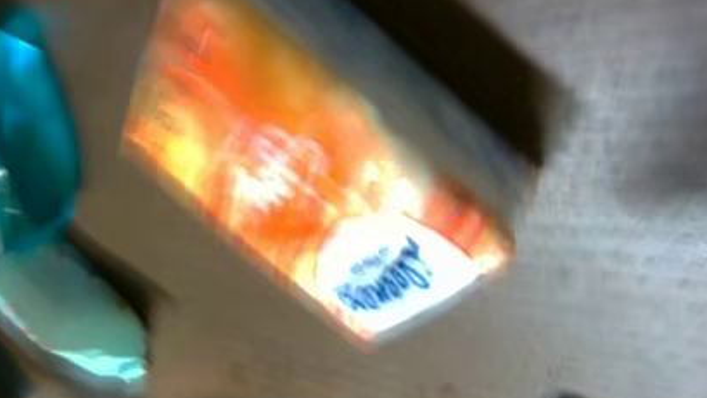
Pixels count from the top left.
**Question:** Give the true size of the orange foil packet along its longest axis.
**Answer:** approx. 7.0 centimetres

